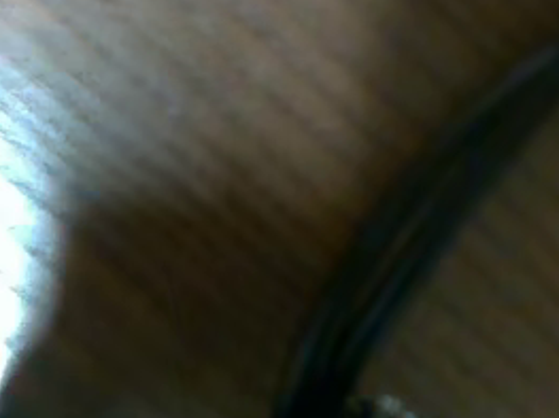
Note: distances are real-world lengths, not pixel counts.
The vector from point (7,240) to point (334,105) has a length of 45 mm.
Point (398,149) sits 90 mm from the camera.
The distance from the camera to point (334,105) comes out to 88 mm.
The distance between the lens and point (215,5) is 83 mm.
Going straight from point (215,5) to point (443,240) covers 42 mm.
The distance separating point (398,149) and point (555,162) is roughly 20 mm.
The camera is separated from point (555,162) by 94 mm.
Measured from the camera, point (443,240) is 94 mm away.
